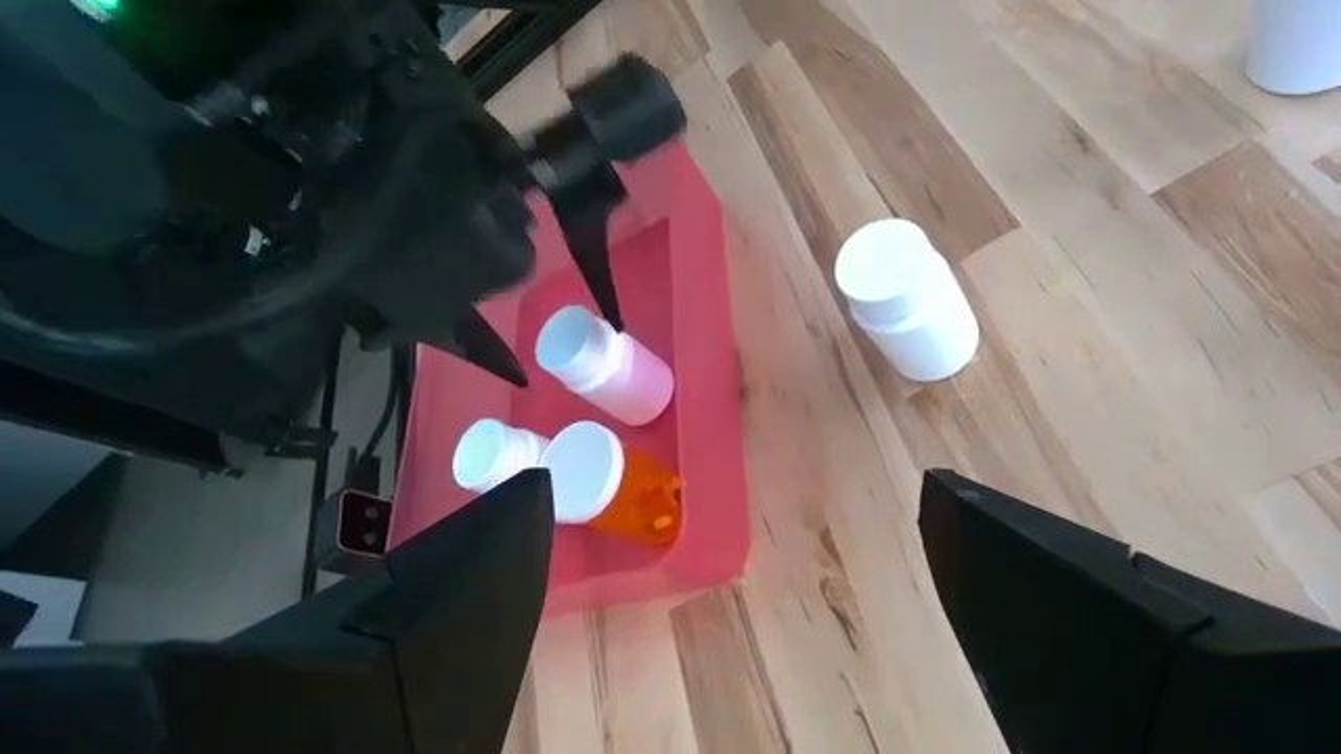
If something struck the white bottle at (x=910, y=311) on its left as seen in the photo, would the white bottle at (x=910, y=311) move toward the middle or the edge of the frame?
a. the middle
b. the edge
b
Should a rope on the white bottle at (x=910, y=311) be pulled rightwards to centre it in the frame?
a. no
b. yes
a
